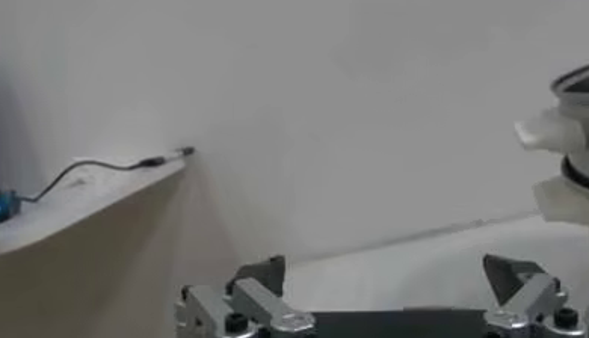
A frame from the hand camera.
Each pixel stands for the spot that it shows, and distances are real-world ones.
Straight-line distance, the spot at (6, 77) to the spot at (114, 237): 0.322 meters.
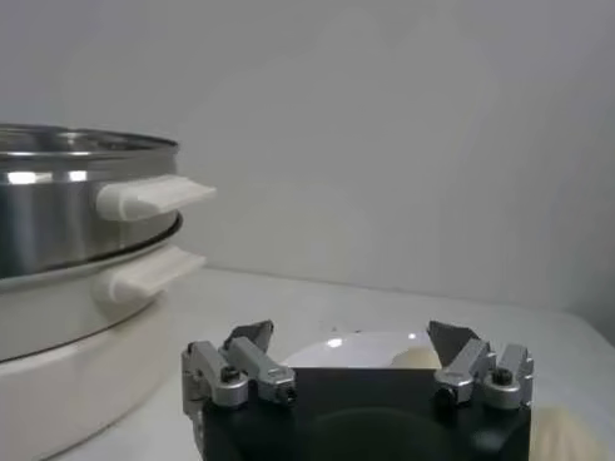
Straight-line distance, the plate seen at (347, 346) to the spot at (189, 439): 0.183 meters.
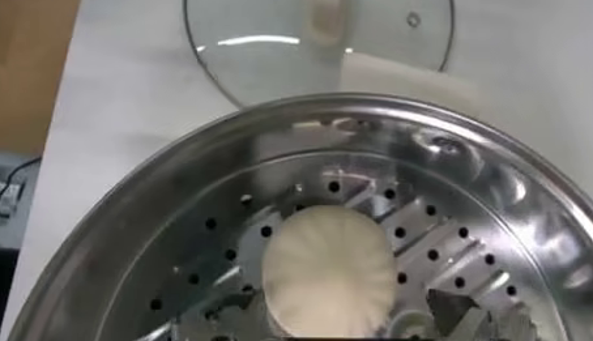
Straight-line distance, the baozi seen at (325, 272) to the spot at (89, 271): 0.111 meters.
